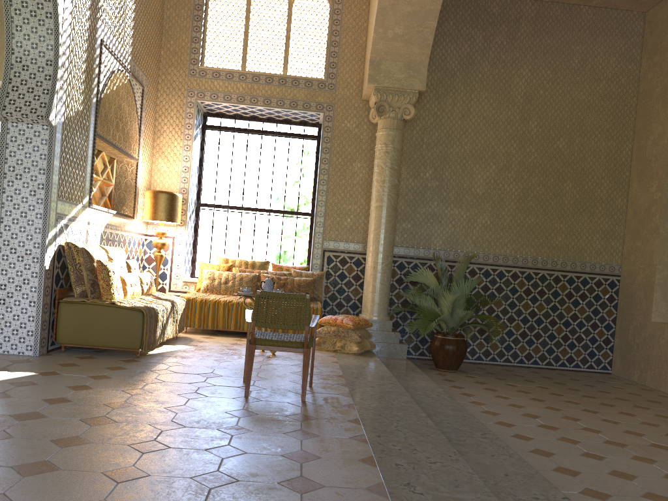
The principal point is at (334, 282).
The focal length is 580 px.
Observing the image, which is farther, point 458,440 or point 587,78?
point 587,78

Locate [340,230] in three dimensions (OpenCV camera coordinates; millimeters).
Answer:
(139, -1172, 12977)

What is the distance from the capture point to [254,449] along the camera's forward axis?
4.70 m

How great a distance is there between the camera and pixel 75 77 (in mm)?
8338

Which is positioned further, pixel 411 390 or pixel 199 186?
pixel 199 186

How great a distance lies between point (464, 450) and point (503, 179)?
345 inches

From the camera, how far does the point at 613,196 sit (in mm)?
13304

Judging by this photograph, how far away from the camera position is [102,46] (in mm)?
9178

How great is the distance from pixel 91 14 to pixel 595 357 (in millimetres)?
12225

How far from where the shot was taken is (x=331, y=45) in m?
12.8

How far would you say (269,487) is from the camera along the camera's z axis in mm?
3911

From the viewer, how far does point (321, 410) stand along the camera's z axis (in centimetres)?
616

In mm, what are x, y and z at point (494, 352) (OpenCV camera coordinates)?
(3688, 1601, 13247)

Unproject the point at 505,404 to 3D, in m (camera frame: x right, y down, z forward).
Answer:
(2.68, 1.91, 9.04)

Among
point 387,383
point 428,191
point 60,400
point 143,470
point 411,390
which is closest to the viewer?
point 143,470

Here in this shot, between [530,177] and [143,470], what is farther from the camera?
[530,177]

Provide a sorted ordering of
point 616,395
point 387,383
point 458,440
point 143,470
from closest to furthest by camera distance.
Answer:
point 143,470, point 458,440, point 387,383, point 616,395

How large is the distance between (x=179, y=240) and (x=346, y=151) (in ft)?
13.8

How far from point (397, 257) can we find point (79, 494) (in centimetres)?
1015

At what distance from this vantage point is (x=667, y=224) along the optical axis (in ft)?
39.4

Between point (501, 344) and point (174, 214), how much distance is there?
778 centimetres

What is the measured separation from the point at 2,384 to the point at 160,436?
96.2 inches

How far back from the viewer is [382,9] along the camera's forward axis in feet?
36.4
